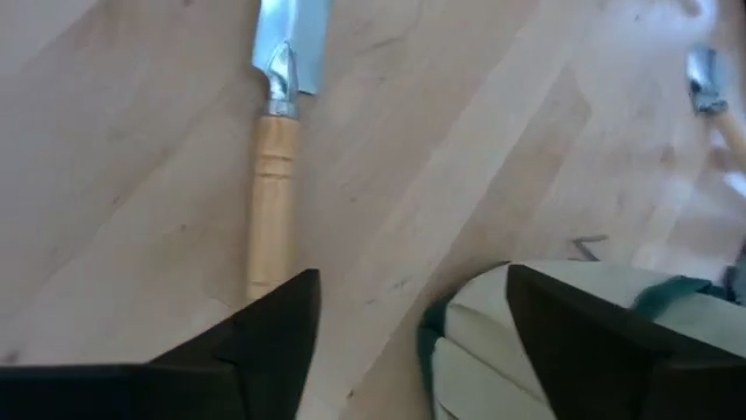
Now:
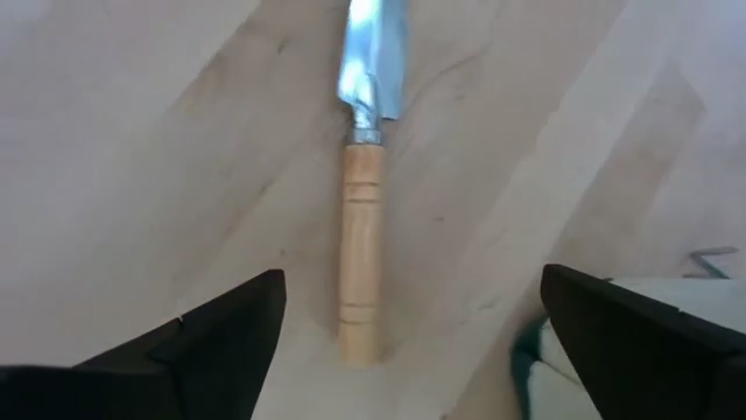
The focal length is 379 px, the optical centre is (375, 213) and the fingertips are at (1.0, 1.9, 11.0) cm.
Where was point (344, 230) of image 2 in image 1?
[253, 205]
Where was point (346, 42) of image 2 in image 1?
[263, 7]
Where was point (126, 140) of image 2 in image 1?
out of view
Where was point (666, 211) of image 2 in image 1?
[556, 202]
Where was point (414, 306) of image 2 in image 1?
[325, 285]
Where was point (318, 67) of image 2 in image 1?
[230, 29]
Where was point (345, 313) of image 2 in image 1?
[252, 292]
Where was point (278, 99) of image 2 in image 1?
[182, 59]
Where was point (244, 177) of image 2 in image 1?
[138, 143]
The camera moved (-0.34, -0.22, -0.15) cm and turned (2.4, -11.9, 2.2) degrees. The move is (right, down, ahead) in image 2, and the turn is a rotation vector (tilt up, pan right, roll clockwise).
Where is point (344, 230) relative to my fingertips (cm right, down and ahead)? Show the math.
Same point in image 1: (253, 205)
Lens distortion: small
Without the rotation = (253, 205) rotated by (-2.4, 11.9, -2.2) degrees = (336, 224)
Parallax in x = 336 - 344 = -8 px, too small to triangulate
Depth ≈ 16.2 cm
Right of the camera = (x - centre x) × depth / focal length = (344 - 375) × 16.2 / 379 = -1.3 cm
Down from the camera = (y - centre y) × depth / focal length = (230 - 213) × 16.2 / 379 = 0.7 cm
From the fingertips = (right, down, depth) - fingertips = (-1.3, 0.7, 16.2) - (1.0, 1.9, 11.0) = (-2.3, -1.2, 5.2) cm
Between the fingers? no
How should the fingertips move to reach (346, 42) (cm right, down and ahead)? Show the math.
Same point in image 1: (263, 7)
Lens distortion: small
Without the rotation = (263, 7) rotated by (-2.4, 11.9, -2.2) degrees = (339, 37)
Parallax in x = 339 - 346 = -7 px, too small to triangulate
Depth ≈ 15.0 cm
Right of the camera = (x - centre x) × depth / focal length = (346 - 375) × 15.0 / 379 = -1.1 cm
Down from the camera = (y - centre y) × depth / focal length = (42 - 213) × 15.0 / 379 = -6.8 cm
From the fingertips = (right, down, depth) - fingertips = (-1.1, -6.8, 15.0) - (1.0, 1.9, 11.0) = (-2.1, -8.7, 4.0) cm
Between the fingers? no
